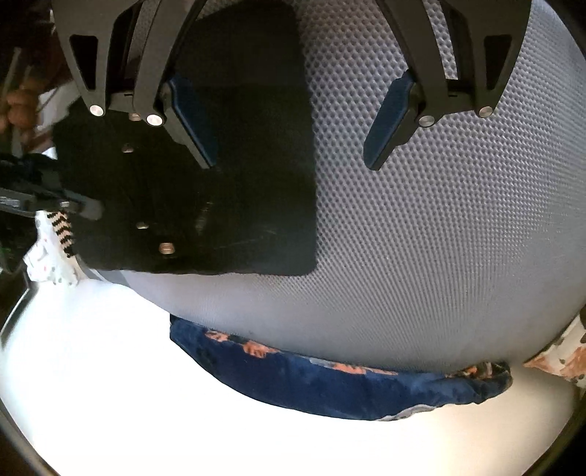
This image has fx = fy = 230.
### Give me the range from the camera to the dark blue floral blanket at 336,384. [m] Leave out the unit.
0.333

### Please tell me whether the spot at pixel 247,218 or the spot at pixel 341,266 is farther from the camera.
spot at pixel 341,266

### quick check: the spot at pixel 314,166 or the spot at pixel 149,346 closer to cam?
spot at pixel 314,166

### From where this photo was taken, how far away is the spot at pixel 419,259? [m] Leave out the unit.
0.199

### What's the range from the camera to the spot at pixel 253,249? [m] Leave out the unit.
0.217

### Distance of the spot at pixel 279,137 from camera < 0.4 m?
yes

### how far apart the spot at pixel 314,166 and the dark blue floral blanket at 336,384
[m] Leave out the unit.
0.371

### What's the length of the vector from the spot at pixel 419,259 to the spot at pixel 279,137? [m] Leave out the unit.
0.172

